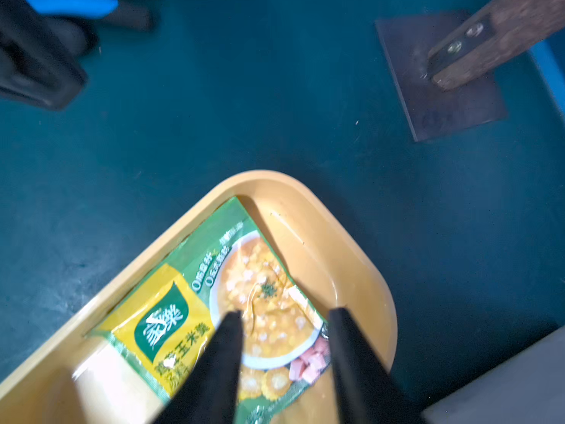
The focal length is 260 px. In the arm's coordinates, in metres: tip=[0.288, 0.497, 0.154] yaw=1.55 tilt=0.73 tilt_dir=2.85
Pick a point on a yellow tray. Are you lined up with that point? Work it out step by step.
Yellow tray: pixel (72, 383)
Spot straight below the gripper: (247, 288)
Error right in the image ~ -0.123 m
Error up in the image ~ -0.062 m
Image right, in the arm's axes = (cos(yaw), sin(yaw)) = (cos(1.55), sin(1.55)) = (0.021, 1.000)
Image up, in the arm's axes = (-sin(yaw), cos(yaw)) = (-1.000, 0.021)
Move = error right * image right + error up * image up = -0.123 * (0.021, 1.000) + (-0.062) * (-1.000, 0.021) = (0.059, -0.124) m
Goal = tip + move = (0.288, 0.497) + (0.059, -0.124) = (0.347, 0.373) m
Length of the move = sqrt(0.059**2 + (-0.124)**2) = 0.137 m
Lined up (within 0.02 m)? 0.137 >= 0.02, so no
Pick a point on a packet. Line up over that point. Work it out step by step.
Packet: pixel (223, 273)
Spot straight below the gripper: (247, 288)
Error right in the image ~ -0.020 m
Error up in the image ~ 0.011 m
Image right, in the arm's axes = (cos(yaw), sin(yaw)) = (cos(1.55), sin(1.55)) = (0.021, 1.000)
Image up, in the arm's axes = (-sin(yaw), cos(yaw)) = (-1.000, 0.021)
Move = error right * image right + error up * image up = -0.020 * (0.021, 1.000) + 0.011 * (-1.000, 0.021) = (-0.011, -0.020) m
Goal = tip + move = (0.288, 0.497) + (-0.011, -0.020) = (0.277, 0.477) m
Length of the move = sqrt((-0.011)**2 + (-0.020)**2) = 0.023 m
Lined up before moving (within 0.02 m)? 0.023 >= 0.02, so no
